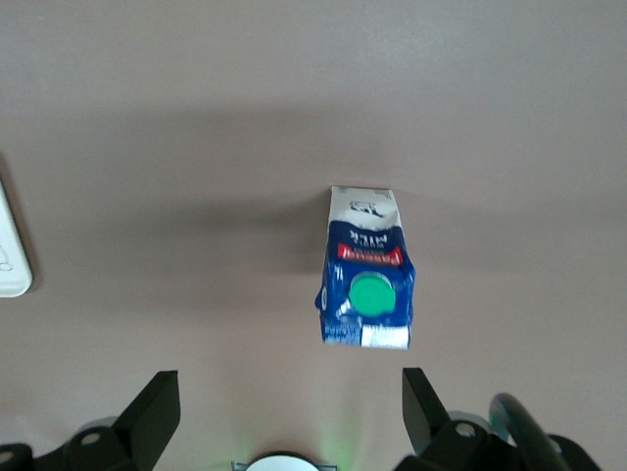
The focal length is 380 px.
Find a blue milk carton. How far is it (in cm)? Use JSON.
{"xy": [364, 303], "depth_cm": 29.6}
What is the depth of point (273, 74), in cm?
41.9
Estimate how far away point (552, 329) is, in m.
0.537
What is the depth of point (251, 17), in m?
0.398
